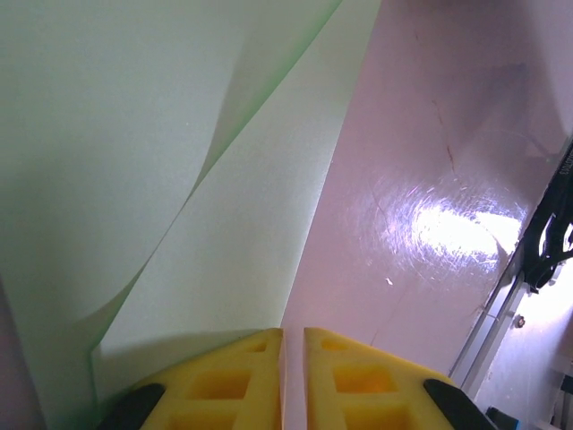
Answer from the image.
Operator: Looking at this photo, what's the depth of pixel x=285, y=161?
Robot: 83 mm
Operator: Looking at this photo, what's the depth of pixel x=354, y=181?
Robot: 104 mm
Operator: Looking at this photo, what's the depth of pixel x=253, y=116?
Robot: 75 mm
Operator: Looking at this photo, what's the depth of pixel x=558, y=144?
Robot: 276 mm
